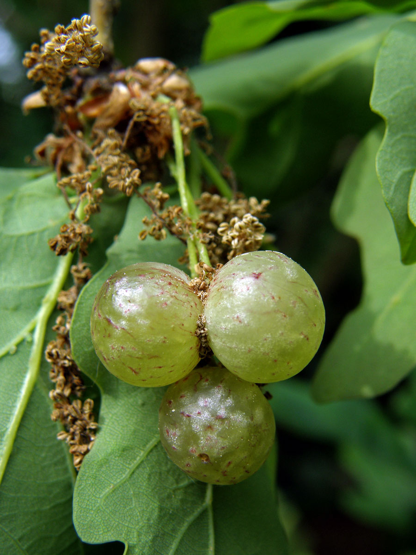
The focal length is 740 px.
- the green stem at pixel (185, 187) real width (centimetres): 0.1
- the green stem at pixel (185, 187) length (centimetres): 1.9
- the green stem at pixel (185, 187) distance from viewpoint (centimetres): 8.0
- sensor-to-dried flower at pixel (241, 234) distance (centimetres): 7.6
